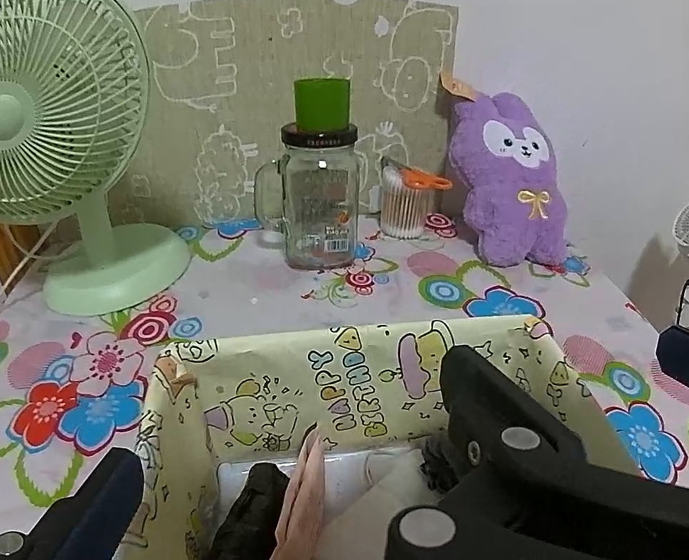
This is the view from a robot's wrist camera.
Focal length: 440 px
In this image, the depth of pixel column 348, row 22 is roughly 45 cm.
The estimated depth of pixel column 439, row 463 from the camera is 19 cm.
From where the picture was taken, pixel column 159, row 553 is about 12 cm away.
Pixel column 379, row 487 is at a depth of 20 cm.
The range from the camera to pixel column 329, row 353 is 20 cm.
